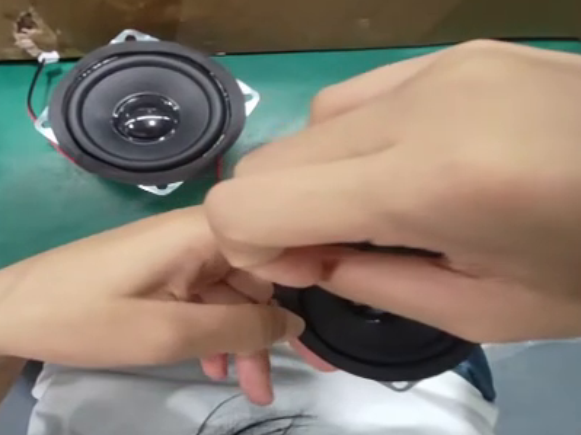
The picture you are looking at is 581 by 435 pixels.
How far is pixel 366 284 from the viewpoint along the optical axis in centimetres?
11.3

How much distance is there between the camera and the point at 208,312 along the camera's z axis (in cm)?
12.4

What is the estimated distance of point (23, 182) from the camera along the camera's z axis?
0.18 m

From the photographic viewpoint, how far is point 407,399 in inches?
12.09

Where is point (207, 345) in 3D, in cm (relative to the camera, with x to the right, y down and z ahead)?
(-2.3, 4.7, 12.3)

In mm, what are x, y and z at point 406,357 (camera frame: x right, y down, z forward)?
(36, 62, 164)

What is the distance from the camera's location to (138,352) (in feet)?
0.37

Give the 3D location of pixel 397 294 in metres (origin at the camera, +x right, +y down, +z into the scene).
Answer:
(0.022, 0.023, 0.110)

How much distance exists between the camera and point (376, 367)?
6.35 inches

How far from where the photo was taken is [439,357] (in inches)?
6.60

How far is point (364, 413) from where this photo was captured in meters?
0.28

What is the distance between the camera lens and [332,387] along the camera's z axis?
0.29 meters
